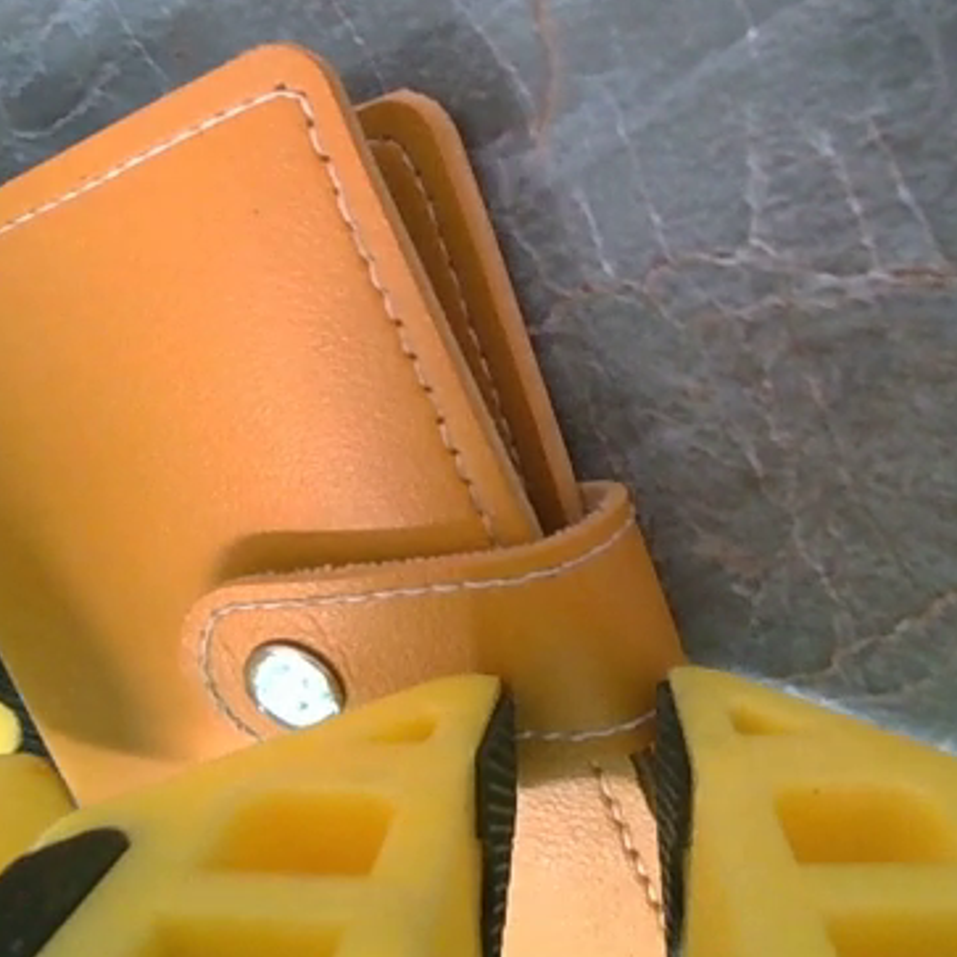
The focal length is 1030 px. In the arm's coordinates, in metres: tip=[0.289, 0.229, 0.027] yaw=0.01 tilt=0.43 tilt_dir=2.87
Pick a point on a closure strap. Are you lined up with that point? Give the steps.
Closure strap: pixel (441, 599)
Going straight down, the gripper lands at: (586, 713)
Error right in the image: about -0.010 m
Error up in the image: about 0.013 m
Image right, in the arm's axes = (cos(yaw), sin(yaw)) = (cos(0.01), sin(0.01)) = (1.000, 0.010)
Image up, in the arm's axes = (-sin(yaw), cos(yaw)) = (-0.010, 1.000)
Move = error right * image right + error up * image up = -0.010 * (1.000, 0.010) + 0.013 * (-0.010, 1.000) = (-0.010, 0.013) m
Target = tip + move = (0.289, 0.229) + (-0.010, 0.013) = (0.279, 0.242) m
Length of the move = sqrt((-0.010)^2 + 0.013^2) = 0.016 m
Lined up (within 0.02 m)? 0.016 < 0.02, so yes
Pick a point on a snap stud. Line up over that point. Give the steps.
Snap stud: pixel (288, 684)
Going straight down, the gripper lands at: (586, 713)
Error right in the image: about -0.025 m
Error up in the image: about 0.002 m
Image right, in the arm's axes = (cos(yaw), sin(yaw)) = (cos(0.01), sin(0.01)) = (1.000, 0.010)
Image up, in the arm's axes = (-sin(yaw), cos(yaw)) = (-0.010, 1.000)
Move = error right * image right + error up * image up = -0.025 * (1.000, 0.010) + 0.002 * (-0.010, 1.000) = (-0.025, 0.002) m
Target = tip + move = (0.289, 0.229) + (-0.025, 0.002) = (0.264, 0.231) m
Length of the move = sqrt((-0.025)^2 + 0.002^2) = 0.025 m
Already lined up (within 0.02 m)? 0.025 >= 0.02, so no
